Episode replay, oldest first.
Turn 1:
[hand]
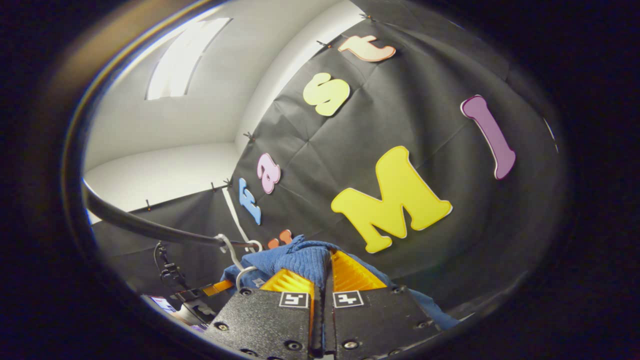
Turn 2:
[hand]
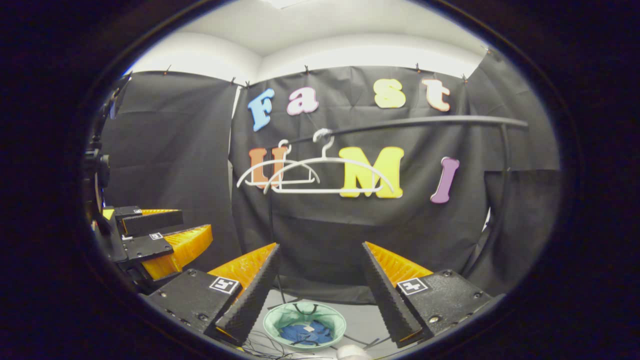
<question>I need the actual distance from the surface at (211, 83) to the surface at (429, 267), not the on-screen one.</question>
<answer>211.4 cm</answer>
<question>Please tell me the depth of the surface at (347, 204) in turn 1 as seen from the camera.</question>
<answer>57.3 cm</answer>
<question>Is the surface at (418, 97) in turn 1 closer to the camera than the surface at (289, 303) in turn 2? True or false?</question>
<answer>True</answer>
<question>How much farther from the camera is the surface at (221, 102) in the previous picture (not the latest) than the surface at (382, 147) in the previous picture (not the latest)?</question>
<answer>109.9 cm</answer>
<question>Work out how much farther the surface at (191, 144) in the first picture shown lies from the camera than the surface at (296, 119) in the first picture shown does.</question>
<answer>108.0 cm</answer>
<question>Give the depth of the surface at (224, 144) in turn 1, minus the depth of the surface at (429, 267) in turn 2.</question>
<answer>147.8 cm</answer>
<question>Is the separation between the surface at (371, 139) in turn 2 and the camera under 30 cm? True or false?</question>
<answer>False</answer>
